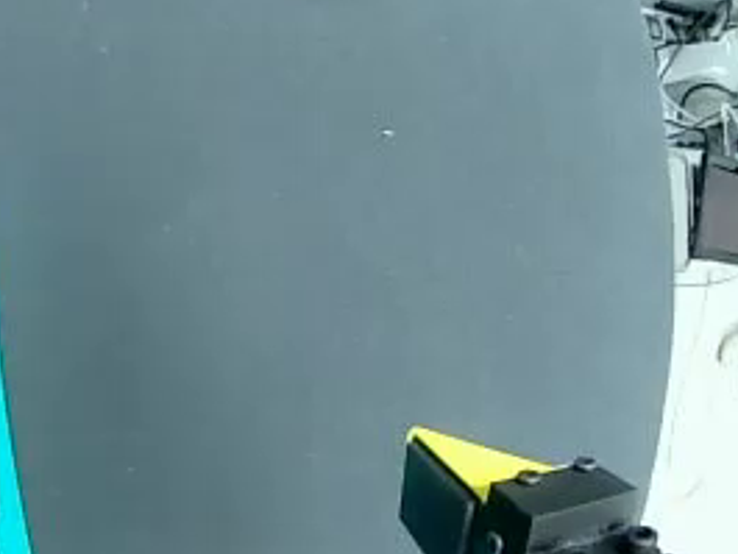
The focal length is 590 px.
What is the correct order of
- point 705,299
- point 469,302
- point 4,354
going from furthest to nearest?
point 705,299 → point 469,302 → point 4,354

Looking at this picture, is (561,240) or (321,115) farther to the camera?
(561,240)

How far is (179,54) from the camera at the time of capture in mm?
288

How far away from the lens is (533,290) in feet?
1.20

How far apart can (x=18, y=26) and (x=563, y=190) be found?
34.5cm

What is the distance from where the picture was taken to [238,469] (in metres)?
0.32

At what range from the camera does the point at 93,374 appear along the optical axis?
0.948ft

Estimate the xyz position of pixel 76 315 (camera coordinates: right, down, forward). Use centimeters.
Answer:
(-15.3, 2.3, 28.4)

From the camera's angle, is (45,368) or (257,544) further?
(257,544)

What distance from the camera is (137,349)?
0.969ft

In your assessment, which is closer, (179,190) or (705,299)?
(179,190)

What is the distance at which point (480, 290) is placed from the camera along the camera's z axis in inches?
13.96

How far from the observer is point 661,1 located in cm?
107.5

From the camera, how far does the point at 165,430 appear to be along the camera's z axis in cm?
30.4

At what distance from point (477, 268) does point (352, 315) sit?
8.3 centimetres

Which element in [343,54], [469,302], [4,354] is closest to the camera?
[4,354]

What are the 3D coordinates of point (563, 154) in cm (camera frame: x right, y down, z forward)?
(13.1, -7.6, 36.8)

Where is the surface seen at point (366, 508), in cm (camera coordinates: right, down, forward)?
(0.5, 14.2, 34.6)

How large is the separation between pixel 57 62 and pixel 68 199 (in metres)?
0.08

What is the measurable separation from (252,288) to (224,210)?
4.4 centimetres

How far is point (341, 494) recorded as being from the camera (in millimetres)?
340

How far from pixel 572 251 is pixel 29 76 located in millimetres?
346

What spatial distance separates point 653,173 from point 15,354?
0.44 metres
